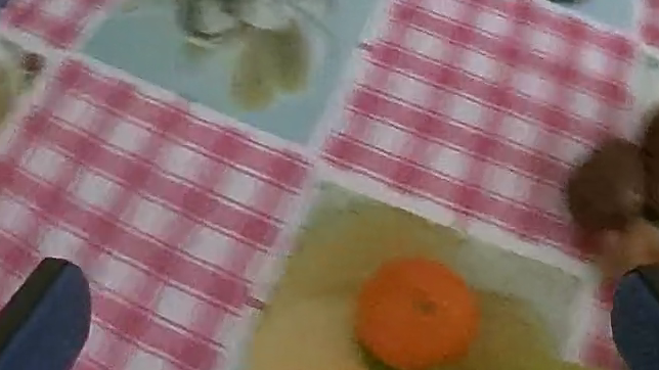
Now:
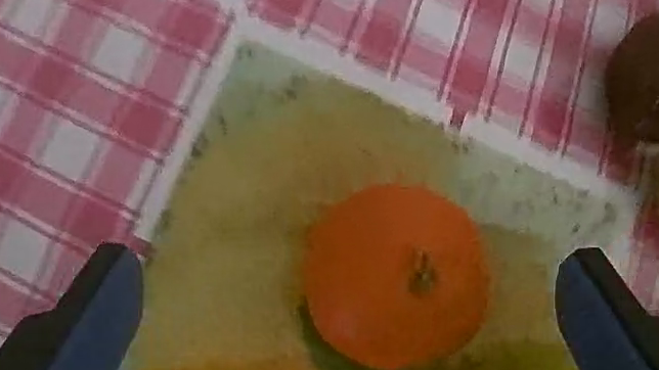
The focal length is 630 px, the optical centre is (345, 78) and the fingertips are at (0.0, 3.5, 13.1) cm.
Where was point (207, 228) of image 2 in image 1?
[298, 292]
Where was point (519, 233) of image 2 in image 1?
[507, 297]
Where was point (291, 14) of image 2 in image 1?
[348, 162]
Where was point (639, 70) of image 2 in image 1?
[586, 182]
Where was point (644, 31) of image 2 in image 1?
[599, 155]
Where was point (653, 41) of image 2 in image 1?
[601, 161]
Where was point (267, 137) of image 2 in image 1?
[335, 237]
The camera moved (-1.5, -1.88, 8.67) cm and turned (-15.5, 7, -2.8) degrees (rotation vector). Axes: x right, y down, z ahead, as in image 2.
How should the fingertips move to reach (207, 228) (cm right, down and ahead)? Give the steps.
Same point in image 1: (298, 292)
Lens distortion: small
Corrected for the turn = (298, 292) rotated by (15.5, -7, 2.8) degrees = (218, 112)
Parallax in y = 112 - 228 = -116 px
Pixels from centre = 112 - 78 = 34 px
Depth = (focal length * move down - pixels from centre * move ahead) / parallax = (630 * (-1.88) - 34 * 8.67) / (-116) = (-1184.4 - 294.78) / (-116) = -1479.18 / (-116) = 12.8 cm
Right of the camera ~ -2.9 cm
Down from the camera ~ 3.2 cm
Offset = (right, down, depth) - fingertips = (-2.9, 3.2, 12.8) - (0.0, 3.5, 13.1) = (-2.9, -0.3, -0.3) cm
Is that point where the fingertips would close? maybe
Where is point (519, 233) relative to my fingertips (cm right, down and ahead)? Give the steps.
Same point in image 1: (507, 297)
Lens distortion: too large to triangulate
Estimated depth ~ 15.2 cm
Right of the camera ~ 4.4 cm
Down from the camera ~ 3.9 cm
Offset = (right, down, depth) - fingertips = (4.4, 3.9, 15.2) - (0.0, 3.5, 13.1) = (4.4, 0.4, 2.1) cm
Is that point where the fingertips would close? no
